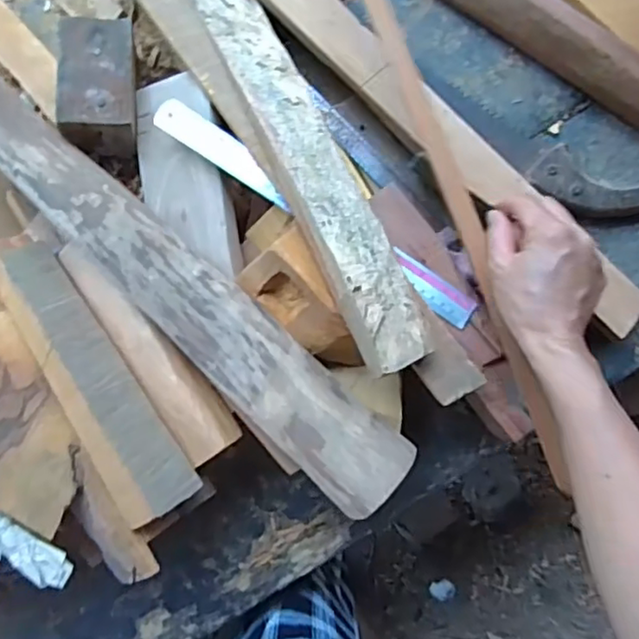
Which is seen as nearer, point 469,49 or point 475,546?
point 469,49

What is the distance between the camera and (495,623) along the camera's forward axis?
4.148 feet

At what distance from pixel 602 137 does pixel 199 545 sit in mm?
550

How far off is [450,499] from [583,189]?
2.506ft

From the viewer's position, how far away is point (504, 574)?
124.9 cm

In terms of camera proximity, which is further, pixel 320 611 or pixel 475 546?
pixel 475 546

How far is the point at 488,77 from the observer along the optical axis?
603 mm

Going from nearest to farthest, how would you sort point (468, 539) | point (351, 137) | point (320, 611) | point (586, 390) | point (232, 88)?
point (586, 390) → point (232, 88) → point (351, 137) → point (320, 611) → point (468, 539)

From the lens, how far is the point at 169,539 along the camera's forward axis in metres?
0.62

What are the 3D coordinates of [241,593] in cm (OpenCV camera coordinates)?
(-7.8, 26.5, 61.8)

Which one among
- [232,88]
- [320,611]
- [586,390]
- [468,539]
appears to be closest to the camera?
[586,390]

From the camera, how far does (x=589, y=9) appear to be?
586 millimetres

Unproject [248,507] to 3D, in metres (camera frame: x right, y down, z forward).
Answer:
(-0.072, 0.182, 0.617)

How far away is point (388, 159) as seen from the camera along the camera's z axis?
59.1cm

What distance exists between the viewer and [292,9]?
54.9 cm

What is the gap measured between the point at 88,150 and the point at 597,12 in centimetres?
49.1

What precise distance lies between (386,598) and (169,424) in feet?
2.97

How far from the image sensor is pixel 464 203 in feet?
1.69

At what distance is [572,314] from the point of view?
46.3cm

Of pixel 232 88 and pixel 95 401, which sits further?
pixel 232 88

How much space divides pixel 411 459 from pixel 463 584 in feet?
2.78

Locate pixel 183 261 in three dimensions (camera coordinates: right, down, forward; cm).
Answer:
(-11.6, -5.0, 51.4)

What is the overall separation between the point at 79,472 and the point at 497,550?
37.79 inches
